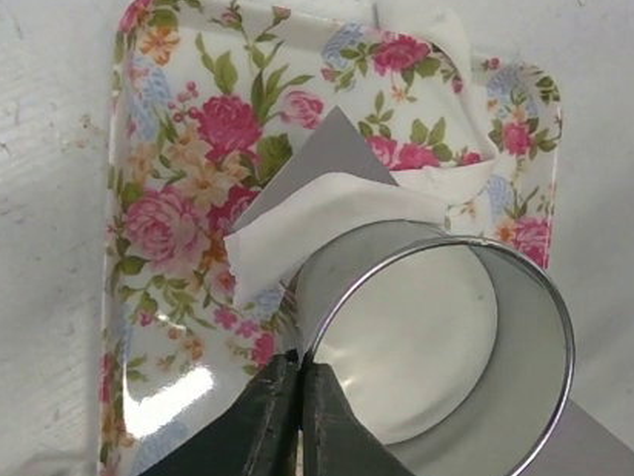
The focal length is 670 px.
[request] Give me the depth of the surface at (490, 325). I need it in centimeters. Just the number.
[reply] 17.4
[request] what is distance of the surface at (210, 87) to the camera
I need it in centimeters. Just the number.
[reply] 27.1
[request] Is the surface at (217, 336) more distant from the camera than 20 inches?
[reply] no
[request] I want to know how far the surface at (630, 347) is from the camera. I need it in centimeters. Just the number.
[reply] 38.6
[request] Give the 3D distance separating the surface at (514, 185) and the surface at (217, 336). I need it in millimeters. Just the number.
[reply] 169
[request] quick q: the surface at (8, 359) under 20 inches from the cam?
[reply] yes
